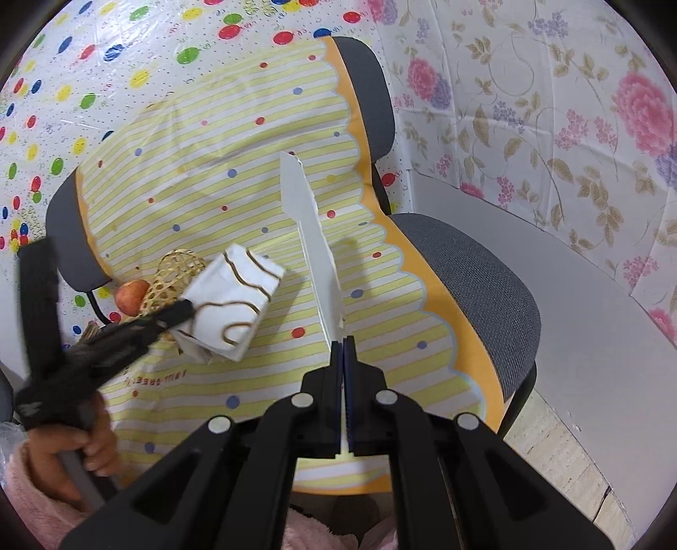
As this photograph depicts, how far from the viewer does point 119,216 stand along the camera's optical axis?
34.6 cm

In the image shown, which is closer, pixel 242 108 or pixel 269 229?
pixel 242 108

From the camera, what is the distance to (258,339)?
0.272 m

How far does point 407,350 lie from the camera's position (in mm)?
217

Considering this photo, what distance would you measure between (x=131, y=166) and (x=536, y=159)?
702 mm

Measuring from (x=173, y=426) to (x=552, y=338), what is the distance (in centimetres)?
68.2

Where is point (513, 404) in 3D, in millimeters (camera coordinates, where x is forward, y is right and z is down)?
(239, 213, 143)

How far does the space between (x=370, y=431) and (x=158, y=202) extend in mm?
466

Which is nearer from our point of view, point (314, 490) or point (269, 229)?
point (314, 490)

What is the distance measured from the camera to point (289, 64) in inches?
12.35

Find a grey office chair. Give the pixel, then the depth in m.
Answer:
(486, 279), 0.246 m

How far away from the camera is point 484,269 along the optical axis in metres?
0.258

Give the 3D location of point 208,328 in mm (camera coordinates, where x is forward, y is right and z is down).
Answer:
(198, -108, 35)

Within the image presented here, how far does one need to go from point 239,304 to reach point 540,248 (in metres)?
0.518

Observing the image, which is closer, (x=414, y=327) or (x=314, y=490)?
(x=314, y=490)

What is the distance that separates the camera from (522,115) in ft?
0.934

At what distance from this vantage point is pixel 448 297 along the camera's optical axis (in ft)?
0.800

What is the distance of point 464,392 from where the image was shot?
17.4cm
